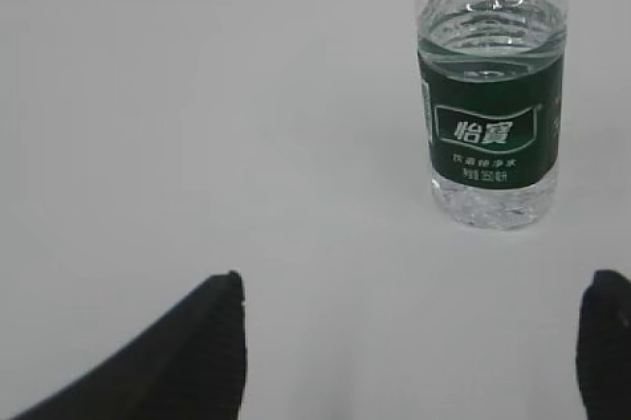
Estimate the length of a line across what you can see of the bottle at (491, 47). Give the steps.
Actual size ≈ 5.8 cm
Edges: (416, 47), (565, 47)
Apparent size = 565 - 416 = 149 px
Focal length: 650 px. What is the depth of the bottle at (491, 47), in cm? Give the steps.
Depth = focal length × actual size / apparent size = 650 × 5.8 / 149 = 25.3 cm
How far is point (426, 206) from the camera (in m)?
0.314
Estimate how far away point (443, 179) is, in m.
0.289
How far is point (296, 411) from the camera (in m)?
0.234
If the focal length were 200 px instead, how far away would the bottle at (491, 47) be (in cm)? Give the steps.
Depth = focal length × actual size / apparent size = 200 × 5.8 / 149 = 7.8 cm
